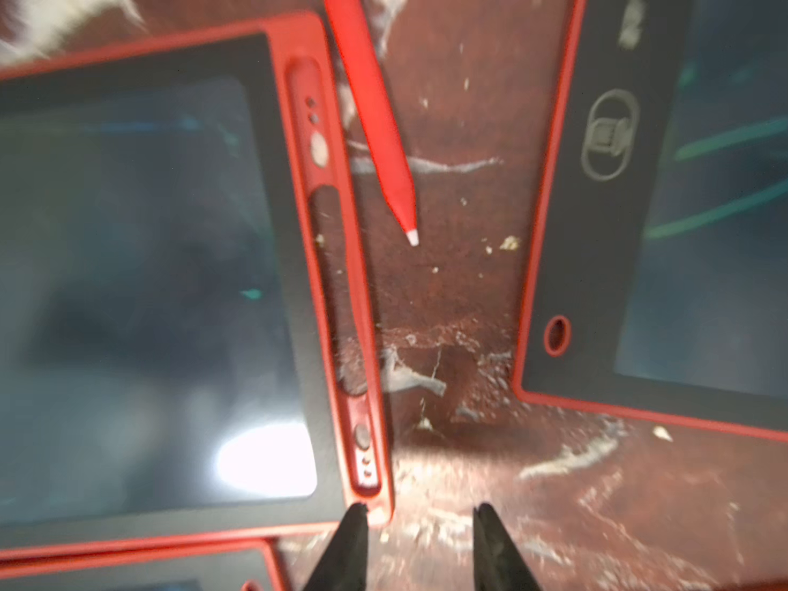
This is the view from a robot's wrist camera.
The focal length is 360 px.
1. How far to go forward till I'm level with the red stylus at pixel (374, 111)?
51 mm in the pointing direction.
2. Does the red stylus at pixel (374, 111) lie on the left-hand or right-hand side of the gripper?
Confirmed: left.
